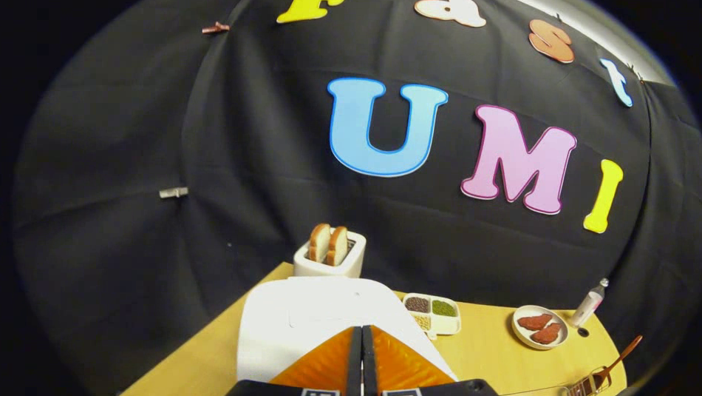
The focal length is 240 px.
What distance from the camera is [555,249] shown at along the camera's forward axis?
0.54m

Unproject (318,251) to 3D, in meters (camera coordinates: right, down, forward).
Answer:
(-0.070, 0.129, 0.494)

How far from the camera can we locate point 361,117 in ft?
2.06

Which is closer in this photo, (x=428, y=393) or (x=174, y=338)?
(x=428, y=393)

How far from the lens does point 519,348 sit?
352 millimetres

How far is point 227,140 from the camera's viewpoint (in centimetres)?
70.2

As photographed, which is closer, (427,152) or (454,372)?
(454,372)

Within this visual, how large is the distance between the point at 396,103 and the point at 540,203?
539mm

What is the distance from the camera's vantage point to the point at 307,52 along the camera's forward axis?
0.61 metres

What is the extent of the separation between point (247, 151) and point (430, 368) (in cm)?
76.7

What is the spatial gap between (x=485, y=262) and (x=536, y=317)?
0.896ft

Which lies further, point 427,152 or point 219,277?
point 219,277

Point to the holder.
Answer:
(584, 389)

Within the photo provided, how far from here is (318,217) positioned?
703 millimetres

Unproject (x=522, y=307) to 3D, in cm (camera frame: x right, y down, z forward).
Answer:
(50.6, 34.9, 48.7)

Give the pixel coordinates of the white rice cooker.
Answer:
[305,318]

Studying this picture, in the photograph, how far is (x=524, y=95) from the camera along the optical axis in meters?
0.49

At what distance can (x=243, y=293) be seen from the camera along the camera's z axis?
2.685ft

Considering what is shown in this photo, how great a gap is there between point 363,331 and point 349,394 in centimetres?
6.9
